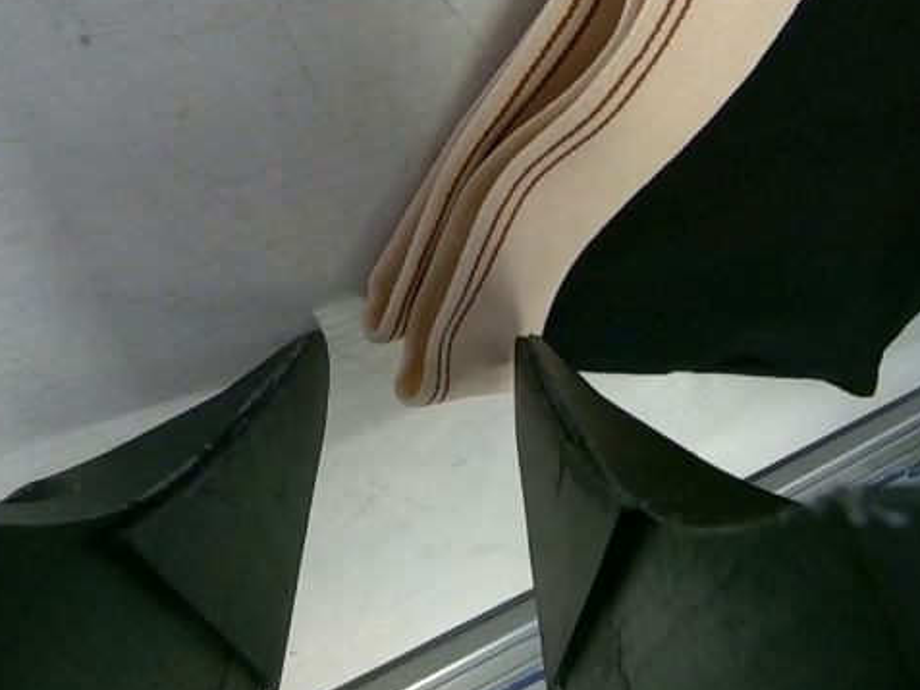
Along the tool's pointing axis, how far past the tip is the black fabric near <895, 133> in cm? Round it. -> about 6 centimetres
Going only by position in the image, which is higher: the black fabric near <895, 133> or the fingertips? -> the black fabric near <895, 133>
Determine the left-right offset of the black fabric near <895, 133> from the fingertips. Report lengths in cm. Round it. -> 12 centimetres right
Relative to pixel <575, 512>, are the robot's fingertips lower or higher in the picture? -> higher
